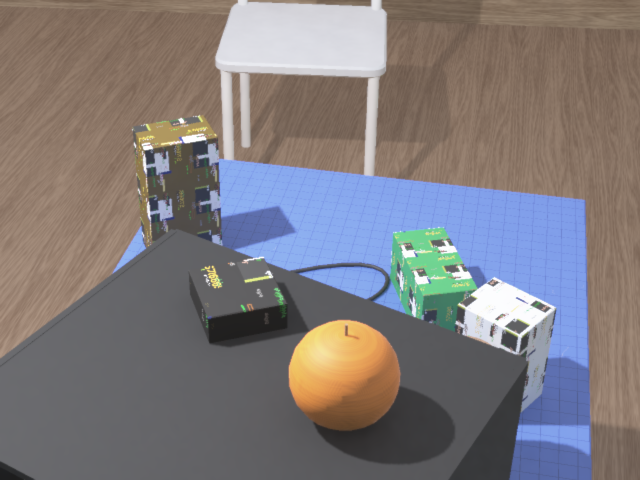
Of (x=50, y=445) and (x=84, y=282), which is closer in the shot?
(x=50, y=445)

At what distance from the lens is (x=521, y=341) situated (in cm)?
108.5

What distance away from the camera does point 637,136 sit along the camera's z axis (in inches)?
134.38

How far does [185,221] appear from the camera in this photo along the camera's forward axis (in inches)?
53.39

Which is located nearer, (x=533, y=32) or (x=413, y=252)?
(x=413, y=252)

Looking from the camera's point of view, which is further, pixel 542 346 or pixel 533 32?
pixel 533 32

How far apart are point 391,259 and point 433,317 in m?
0.131

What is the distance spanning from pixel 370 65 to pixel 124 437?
2031 millimetres

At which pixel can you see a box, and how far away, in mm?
(429,275), 1251 mm

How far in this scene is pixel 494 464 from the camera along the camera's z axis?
2.942 feet

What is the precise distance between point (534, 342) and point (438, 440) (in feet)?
1.082

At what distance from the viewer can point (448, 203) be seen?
1516 mm

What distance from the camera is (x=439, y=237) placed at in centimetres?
131.7

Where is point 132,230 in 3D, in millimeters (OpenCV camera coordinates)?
(-508, -26, 2918)

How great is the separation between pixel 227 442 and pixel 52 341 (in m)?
0.193

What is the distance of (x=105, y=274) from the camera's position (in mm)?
2748

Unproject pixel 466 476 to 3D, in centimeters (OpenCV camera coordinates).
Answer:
(11.2, 18.1, 82.5)

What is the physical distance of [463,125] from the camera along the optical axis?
11.334ft
